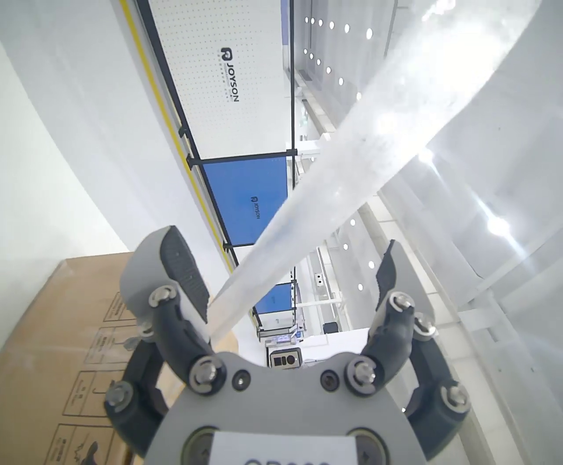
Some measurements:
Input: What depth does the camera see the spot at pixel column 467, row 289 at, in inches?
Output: Looks like 202.4 in.
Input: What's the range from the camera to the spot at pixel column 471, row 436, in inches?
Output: The spot at pixel column 471, row 436 sits about 169.1 in away.
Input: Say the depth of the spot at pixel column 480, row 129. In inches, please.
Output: It's roughly 166.8 in from the lens.
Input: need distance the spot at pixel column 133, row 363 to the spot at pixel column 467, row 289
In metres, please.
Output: That's roughly 7.037 m.
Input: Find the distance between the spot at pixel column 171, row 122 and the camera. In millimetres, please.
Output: 1882 mm from the camera.
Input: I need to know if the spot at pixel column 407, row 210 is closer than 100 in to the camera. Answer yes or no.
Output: No
